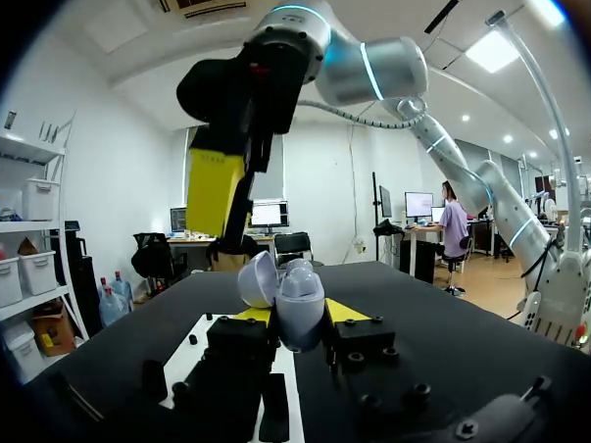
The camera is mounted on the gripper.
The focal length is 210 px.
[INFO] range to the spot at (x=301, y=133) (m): 2.926
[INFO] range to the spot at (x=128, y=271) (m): 1.797
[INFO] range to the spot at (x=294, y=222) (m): 2.926
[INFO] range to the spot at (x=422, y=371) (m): 0.149
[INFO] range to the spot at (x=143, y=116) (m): 1.950
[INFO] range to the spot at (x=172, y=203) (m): 2.781
